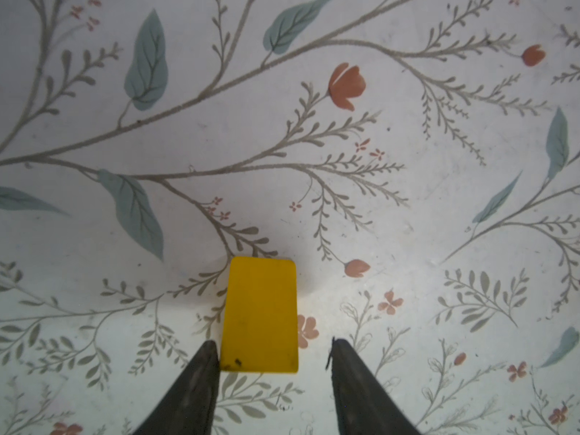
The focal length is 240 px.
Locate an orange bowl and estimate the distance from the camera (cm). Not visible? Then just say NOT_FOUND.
NOT_FOUND
please estimate depth for the yellow block
[cm]
Not visible? Then just say NOT_FOUND.
Around 9.4 cm
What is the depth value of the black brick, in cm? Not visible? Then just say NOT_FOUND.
NOT_FOUND
